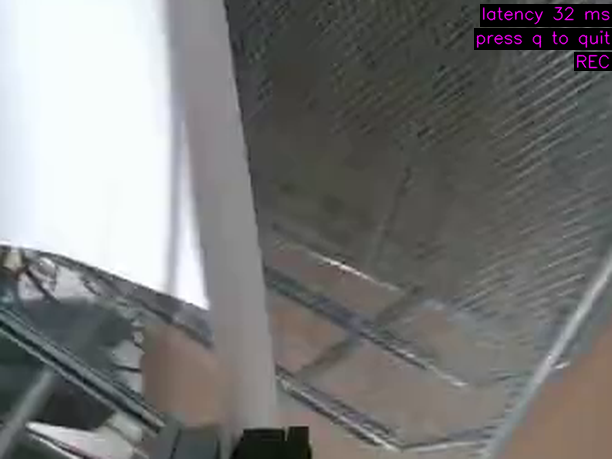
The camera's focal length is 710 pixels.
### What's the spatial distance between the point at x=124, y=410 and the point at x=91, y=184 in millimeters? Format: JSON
{"result_mm": 105}

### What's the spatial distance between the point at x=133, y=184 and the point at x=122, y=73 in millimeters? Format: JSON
{"result_mm": 51}

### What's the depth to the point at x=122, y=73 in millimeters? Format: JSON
{"result_mm": 266}

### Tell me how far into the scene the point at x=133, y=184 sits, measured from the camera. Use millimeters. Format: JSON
{"result_mm": 296}

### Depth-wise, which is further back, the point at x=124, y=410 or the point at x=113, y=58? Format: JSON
{"result": "point at x=124, y=410"}

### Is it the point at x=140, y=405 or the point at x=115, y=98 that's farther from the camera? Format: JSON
{"result": "point at x=140, y=405"}

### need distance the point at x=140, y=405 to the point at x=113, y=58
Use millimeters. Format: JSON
{"result_mm": 155}

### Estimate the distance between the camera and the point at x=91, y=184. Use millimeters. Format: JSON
{"result_mm": 308}

